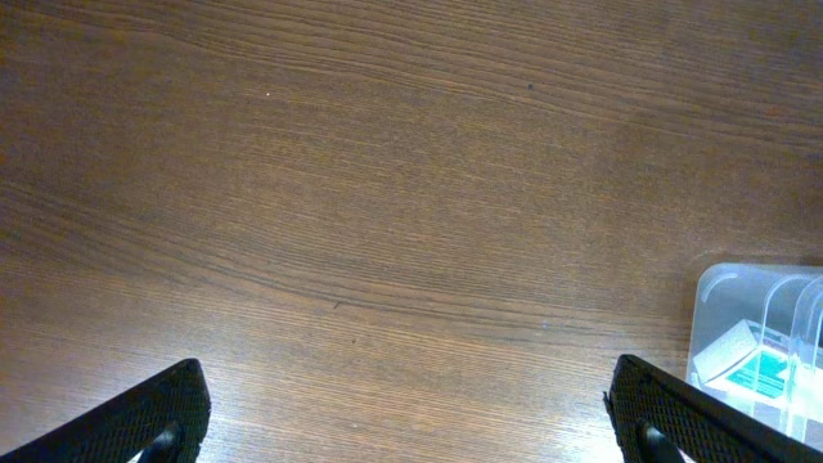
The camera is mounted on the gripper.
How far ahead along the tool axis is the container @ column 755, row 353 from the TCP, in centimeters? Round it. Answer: 14
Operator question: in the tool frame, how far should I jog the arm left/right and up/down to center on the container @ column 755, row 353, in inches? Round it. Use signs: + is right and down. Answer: 9, 5
